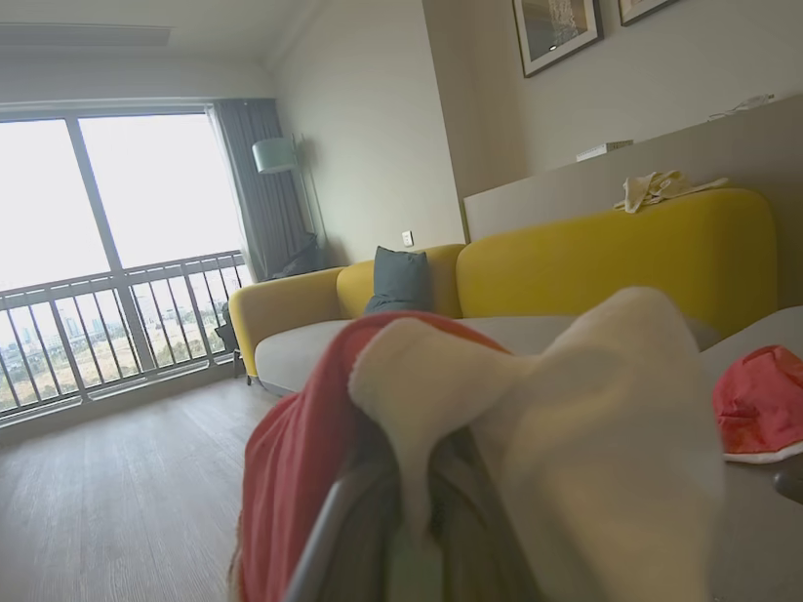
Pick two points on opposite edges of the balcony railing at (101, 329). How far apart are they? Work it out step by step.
Actual size ≈ 71.7 cm
Endpoints: (90, 276), (113, 386)
Size in the image = sqrt((113 - 90)^2 + (386 - 276)^2) = 112 px
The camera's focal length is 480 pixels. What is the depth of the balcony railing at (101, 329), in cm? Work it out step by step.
Distance = focal length * actual size / size in the image = 480 * 71.7 / 112 = 307.3 cm
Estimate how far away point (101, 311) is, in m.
3.025
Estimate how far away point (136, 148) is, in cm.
314.0
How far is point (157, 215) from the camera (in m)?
3.227
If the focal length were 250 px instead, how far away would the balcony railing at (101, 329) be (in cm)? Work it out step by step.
Distance = focal length * actual size / size in the image = 250 * 71.7 / 112 = 160.0 cm
